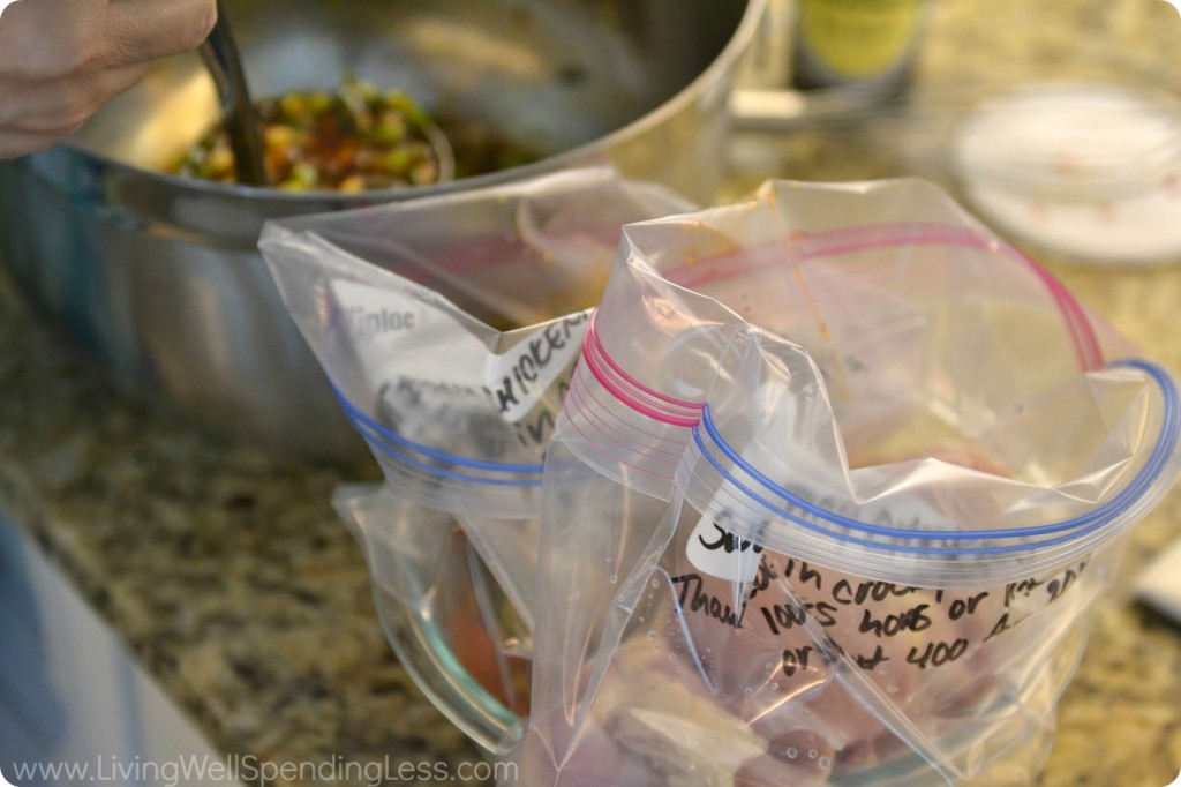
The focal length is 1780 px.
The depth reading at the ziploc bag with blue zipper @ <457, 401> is 60.0 centimetres.
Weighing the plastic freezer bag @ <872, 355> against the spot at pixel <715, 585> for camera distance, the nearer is the spot at pixel <715, 585>.
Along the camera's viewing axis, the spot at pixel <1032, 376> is 64.7 centimetres out.
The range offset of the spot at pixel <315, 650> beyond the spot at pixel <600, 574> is 12.4 centimetres.
